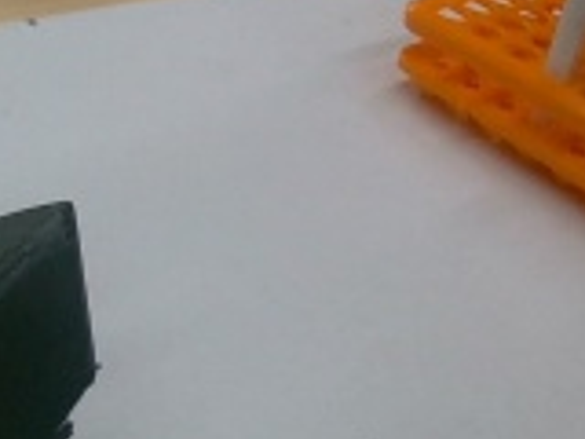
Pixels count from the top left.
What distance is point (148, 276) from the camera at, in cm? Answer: From where the picture was taken, point (148, 276) is about 29.2 cm away.
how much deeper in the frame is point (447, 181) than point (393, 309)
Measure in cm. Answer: The depth of point (447, 181) exceeds that of point (393, 309) by 6.9 cm.
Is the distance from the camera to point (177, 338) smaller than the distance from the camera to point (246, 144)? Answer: Yes
